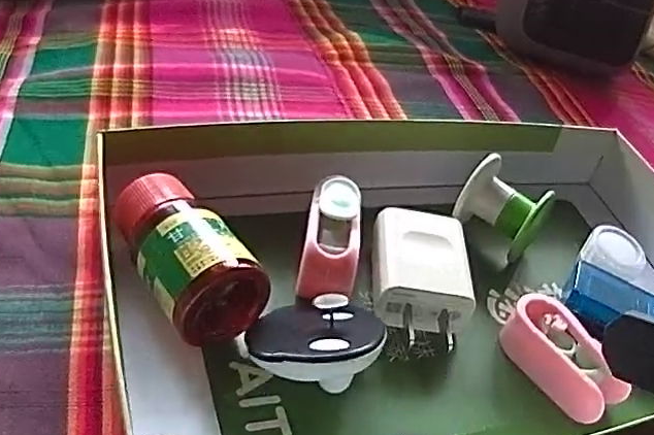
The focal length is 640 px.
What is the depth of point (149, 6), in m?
0.373
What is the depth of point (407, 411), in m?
0.191
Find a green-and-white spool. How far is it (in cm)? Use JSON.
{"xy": [504, 211], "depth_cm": 23.4}
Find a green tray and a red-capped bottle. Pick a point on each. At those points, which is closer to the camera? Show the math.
Green tray: at (334, 134), depth ≈ 23.9 cm
Red-capped bottle: at (195, 268), depth ≈ 17.9 cm
Depths: 17.9 < 23.9
Closer to the camera: red-capped bottle
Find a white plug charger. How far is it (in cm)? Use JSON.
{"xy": [422, 268], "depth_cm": 20.8}
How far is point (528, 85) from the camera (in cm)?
37.4
